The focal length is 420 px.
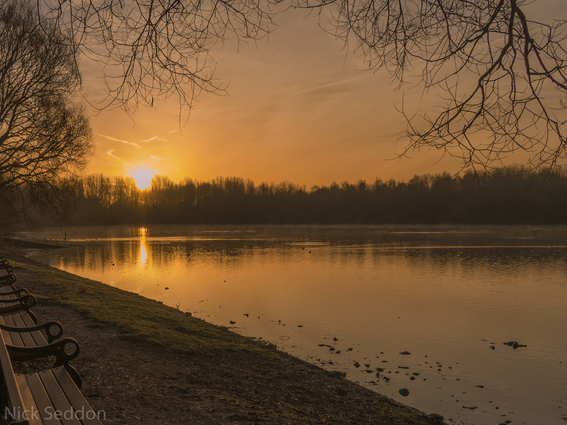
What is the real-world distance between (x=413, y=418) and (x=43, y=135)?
17.7 metres

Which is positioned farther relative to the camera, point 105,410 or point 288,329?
point 288,329

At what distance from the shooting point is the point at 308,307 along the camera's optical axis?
1426 centimetres

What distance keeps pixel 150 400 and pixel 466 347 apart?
7.82 m

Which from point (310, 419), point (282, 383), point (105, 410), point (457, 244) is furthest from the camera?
point (457, 244)

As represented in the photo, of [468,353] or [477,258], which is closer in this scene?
[468,353]

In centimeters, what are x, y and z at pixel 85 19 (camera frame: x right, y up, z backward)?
(-155, 151, -337)

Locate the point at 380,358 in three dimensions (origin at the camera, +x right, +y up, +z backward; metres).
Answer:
(2.07, -3.11, -8.97)

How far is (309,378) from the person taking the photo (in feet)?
23.1

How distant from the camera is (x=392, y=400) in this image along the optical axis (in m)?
6.47

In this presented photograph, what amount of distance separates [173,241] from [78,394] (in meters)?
50.7

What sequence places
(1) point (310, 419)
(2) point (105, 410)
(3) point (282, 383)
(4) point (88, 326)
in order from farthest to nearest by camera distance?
1. (4) point (88, 326)
2. (3) point (282, 383)
3. (1) point (310, 419)
4. (2) point (105, 410)

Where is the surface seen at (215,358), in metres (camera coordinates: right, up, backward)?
(-1.19, -2.56, -7.47)

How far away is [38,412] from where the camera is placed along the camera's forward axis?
293cm

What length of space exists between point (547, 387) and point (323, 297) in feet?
29.9

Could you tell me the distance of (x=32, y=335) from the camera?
4715 millimetres

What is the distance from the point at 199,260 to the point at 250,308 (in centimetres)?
1594

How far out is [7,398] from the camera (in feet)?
10.8

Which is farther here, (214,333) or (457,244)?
(457,244)

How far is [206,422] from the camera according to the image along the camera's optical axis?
4.50 m

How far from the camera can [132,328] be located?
26.1 ft

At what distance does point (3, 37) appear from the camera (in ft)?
49.3

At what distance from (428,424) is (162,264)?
24799 millimetres
